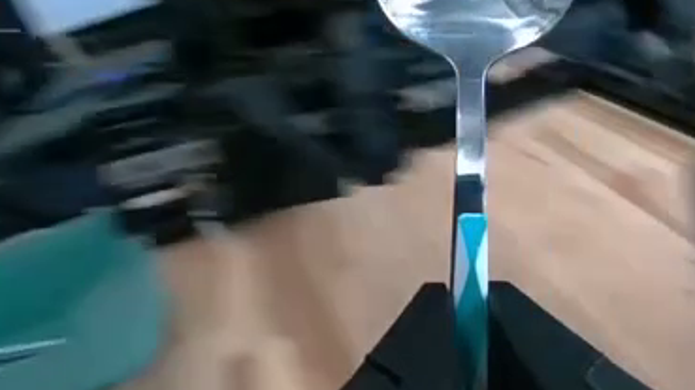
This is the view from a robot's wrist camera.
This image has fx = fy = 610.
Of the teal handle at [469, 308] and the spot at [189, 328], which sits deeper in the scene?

spot at [189, 328]

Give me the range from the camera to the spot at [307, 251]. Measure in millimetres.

531

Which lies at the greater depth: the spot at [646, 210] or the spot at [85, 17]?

spot at [85, 17]

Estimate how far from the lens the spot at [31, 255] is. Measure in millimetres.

537

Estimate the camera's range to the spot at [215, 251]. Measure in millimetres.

589

